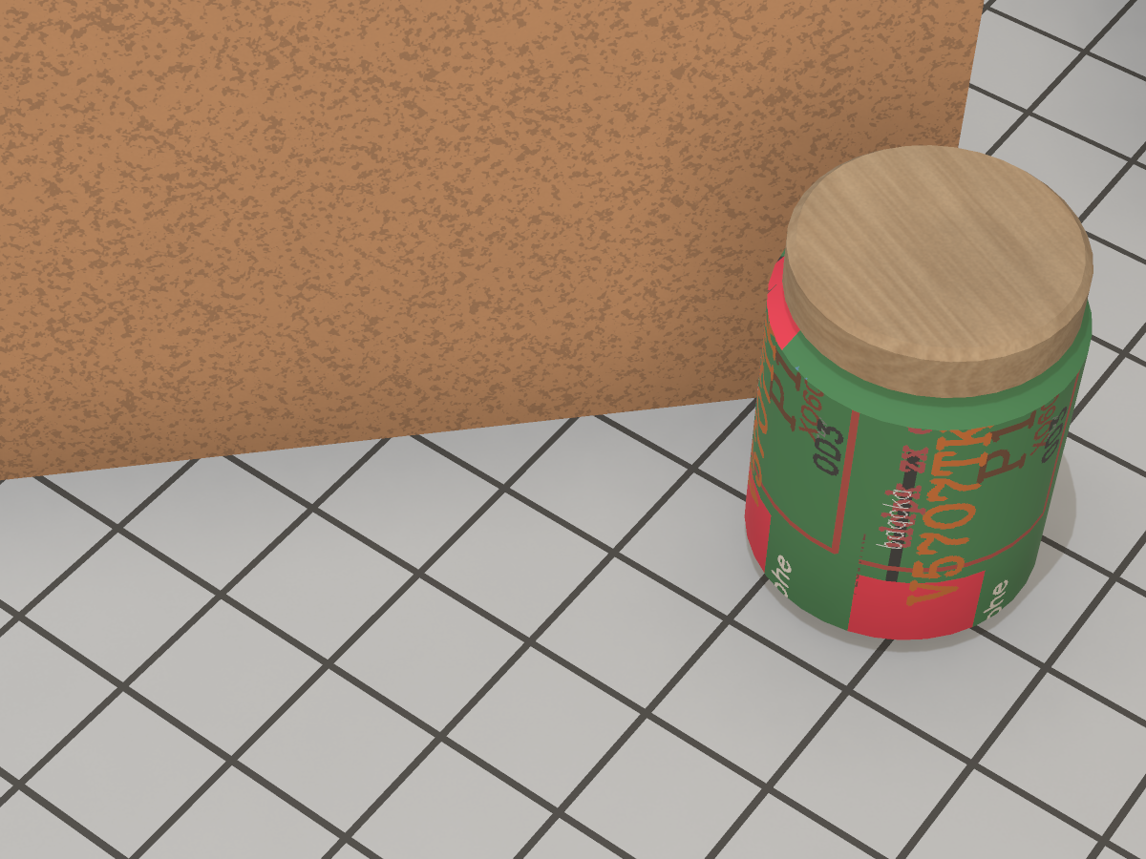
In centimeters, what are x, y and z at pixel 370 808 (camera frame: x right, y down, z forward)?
(-4.5, 8.4, 54.5)

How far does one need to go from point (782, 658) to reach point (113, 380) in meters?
0.171

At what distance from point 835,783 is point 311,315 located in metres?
0.162

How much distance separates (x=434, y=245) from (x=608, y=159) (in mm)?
46

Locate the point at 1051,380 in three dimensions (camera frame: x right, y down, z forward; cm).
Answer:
(10.1, -1.0, 52.1)

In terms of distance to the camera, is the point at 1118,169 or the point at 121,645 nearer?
the point at 121,645

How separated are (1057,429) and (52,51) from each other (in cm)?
22.8

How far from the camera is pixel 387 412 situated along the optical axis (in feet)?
1.998

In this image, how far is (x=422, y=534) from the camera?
23.47 inches

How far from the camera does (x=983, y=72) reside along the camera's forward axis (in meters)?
0.711

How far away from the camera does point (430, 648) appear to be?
1.883ft

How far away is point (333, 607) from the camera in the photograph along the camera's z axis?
581 mm

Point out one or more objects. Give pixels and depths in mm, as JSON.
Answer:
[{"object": "jar", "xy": [916, 389], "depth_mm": 510}]

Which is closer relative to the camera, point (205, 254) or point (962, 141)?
point (205, 254)

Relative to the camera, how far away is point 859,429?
1.709ft

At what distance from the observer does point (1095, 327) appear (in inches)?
25.37

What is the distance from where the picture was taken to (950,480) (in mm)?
527

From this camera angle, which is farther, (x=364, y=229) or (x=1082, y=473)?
(x=1082, y=473)
